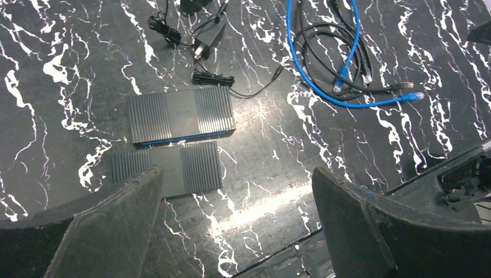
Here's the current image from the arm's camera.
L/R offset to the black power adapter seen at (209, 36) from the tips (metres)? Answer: 0.043 meters left
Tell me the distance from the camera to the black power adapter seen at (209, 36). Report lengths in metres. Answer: 0.357 meters
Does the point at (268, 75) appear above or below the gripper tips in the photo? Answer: above
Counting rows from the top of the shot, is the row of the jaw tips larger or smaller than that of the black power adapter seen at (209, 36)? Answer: larger
